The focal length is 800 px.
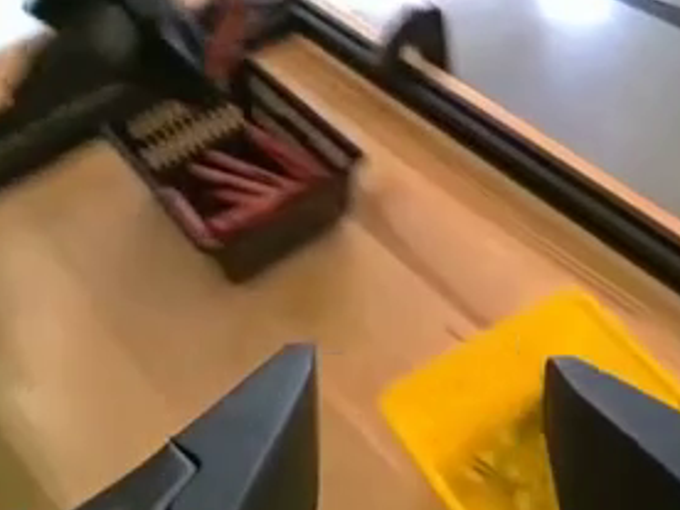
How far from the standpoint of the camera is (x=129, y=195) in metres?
0.561

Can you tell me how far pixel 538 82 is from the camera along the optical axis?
1.937 m

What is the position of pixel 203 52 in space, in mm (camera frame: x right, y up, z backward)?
(-70, 105, -418)

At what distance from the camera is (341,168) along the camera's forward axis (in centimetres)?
46.9

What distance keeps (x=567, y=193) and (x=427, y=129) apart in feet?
0.393

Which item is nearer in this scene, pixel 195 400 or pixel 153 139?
pixel 195 400

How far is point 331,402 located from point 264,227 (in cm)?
10.8

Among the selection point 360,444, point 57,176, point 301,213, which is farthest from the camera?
point 57,176

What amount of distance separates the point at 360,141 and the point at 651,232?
0.207m

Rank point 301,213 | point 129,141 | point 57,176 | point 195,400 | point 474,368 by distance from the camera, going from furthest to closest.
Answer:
point 57,176 > point 129,141 > point 301,213 > point 195,400 > point 474,368

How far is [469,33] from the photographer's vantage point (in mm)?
2124

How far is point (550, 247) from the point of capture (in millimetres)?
471

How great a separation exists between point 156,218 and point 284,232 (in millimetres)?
112

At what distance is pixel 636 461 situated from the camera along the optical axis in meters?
0.077

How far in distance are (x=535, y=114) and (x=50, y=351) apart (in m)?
1.571

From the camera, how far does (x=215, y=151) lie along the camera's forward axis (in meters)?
0.567

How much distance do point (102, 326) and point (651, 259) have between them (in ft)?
1.062

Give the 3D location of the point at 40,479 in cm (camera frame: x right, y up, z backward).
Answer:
(-15.6, -11.7, -42.5)

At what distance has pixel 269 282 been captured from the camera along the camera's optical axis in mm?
488

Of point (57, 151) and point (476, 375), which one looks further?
point (57, 151)

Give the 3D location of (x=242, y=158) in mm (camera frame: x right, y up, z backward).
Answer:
(-67, 67, -558)

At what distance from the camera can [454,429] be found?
382mm

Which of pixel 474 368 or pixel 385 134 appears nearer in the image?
pixel 474 368
